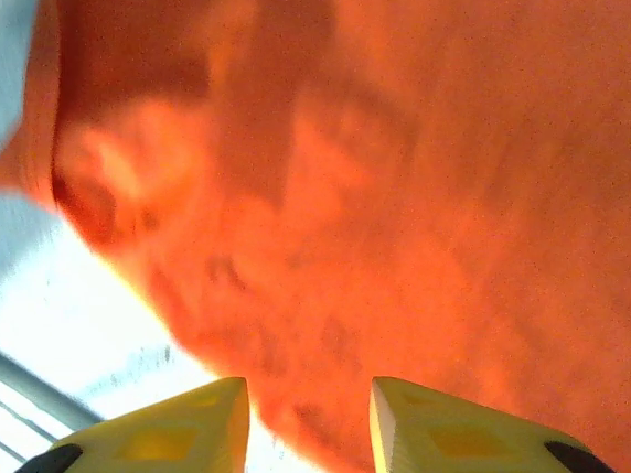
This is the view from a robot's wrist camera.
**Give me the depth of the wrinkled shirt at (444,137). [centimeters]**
20

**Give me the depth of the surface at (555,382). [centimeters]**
20

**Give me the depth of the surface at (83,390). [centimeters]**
28

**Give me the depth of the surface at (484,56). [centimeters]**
20

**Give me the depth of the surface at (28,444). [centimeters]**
29

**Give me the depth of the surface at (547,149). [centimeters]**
19

